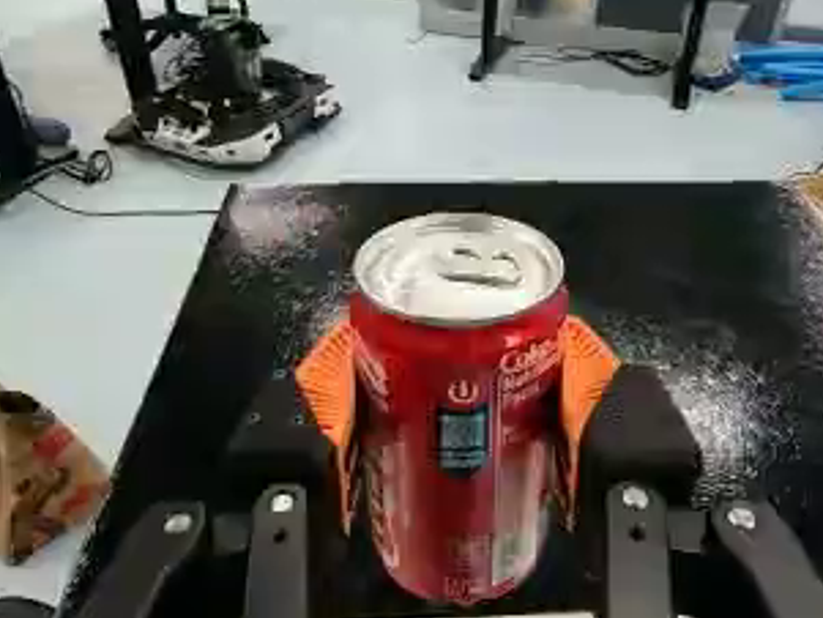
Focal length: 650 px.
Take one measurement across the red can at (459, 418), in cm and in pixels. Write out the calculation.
Real size ≈ 11.3 cm
Opposite edges: (459, 214), (459, 602)
Size in the image = 602 - 214 = 388 px
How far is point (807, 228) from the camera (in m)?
0.50
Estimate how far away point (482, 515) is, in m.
0.17
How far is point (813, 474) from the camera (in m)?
0.31
